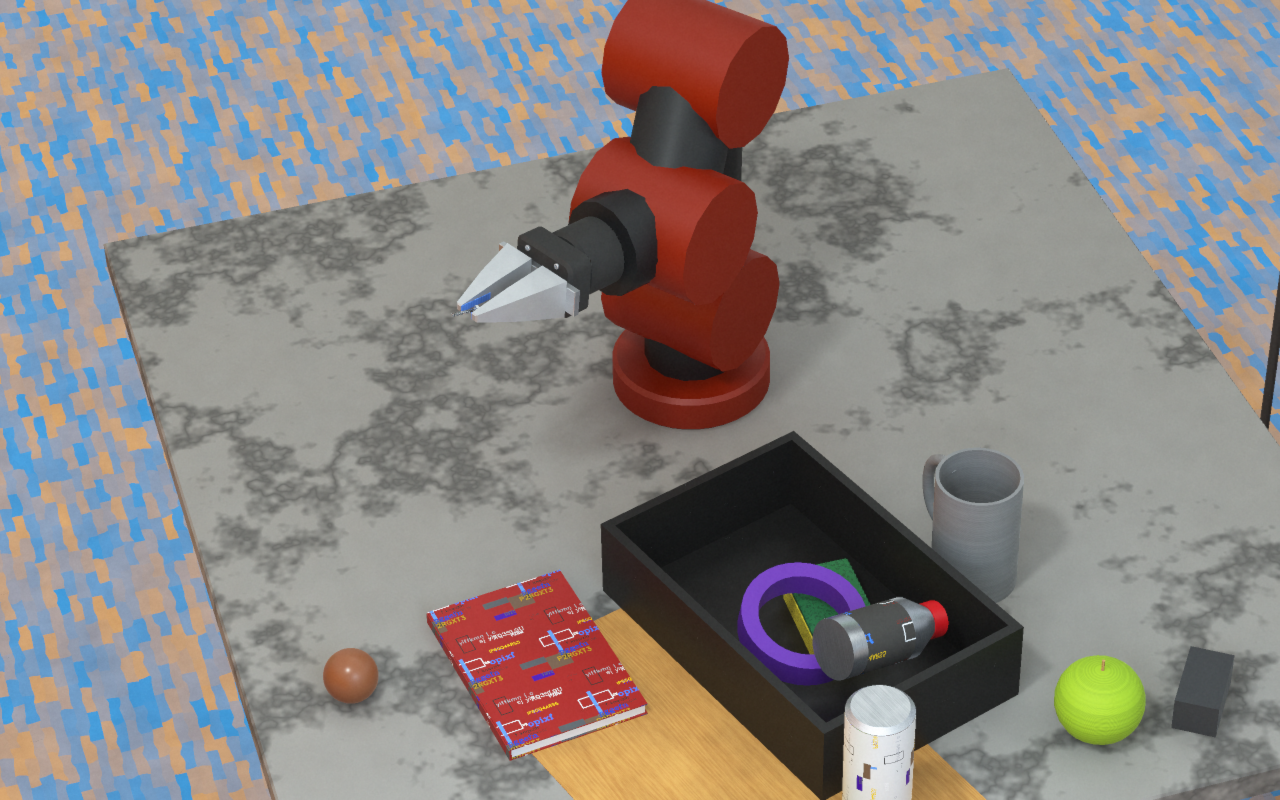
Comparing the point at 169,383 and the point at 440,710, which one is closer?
the point at 440,710

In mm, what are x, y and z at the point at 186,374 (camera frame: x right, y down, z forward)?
(-412, -23, 2984)

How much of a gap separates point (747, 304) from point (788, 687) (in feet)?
1.252

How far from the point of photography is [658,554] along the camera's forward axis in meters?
2.756

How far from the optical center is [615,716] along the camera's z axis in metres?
2.626

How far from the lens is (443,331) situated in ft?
9.927

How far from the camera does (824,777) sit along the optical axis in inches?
100.17

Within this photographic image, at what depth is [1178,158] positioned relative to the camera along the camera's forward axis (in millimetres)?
4527

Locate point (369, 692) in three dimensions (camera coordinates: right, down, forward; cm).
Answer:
(-21.7, 23.5, 263.7)

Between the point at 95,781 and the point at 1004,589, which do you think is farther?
the point at 95,781

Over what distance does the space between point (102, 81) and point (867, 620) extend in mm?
2432

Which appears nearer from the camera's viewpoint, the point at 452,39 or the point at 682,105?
the point at 682,105

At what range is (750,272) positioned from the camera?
9.346 feet

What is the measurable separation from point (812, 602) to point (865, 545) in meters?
0.088

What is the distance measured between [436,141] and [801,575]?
204.0 cm

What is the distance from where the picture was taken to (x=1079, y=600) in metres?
2.732

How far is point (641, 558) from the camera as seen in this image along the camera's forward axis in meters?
2.670
